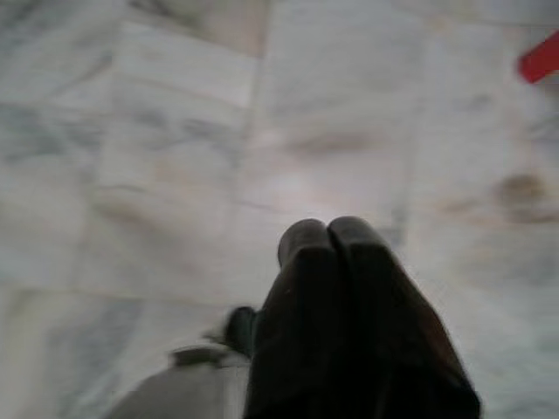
Estimate depth: the point at (22, 178). Use inches.
31.5 inches
Distance of the point at (272, 102) from the lens in inches?
28.8 inches
How much distance separates the camera from the point at (230, 12) in inches?
32.2 inches
Judge whether the point at (538, 111) lies more than 14 inches away from the camera.
yes
how far away is the point at (381, 25) from the camera in this shot
Use inches.
32.3 inches
Say the depth of the point at (340, 37). Use inches.
31.5 inches
